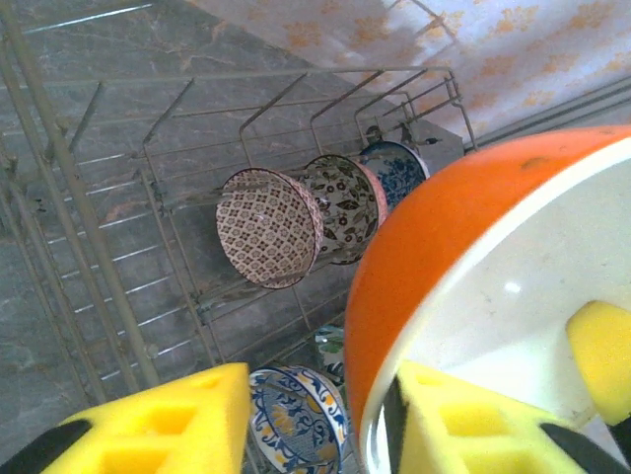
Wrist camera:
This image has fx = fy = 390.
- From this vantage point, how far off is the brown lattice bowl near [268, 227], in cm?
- 42.2 centimetres or so.
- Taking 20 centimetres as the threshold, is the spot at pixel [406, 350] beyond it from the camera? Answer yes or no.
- No.
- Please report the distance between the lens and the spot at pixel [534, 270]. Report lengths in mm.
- 137 millimetres, roughly.
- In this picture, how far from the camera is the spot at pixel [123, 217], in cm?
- Somewhere near 37.6 centimetres.
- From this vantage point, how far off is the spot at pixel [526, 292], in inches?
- Around 5.6 inches.
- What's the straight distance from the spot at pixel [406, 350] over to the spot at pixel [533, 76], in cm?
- Estimated: 70.9 centimetres.
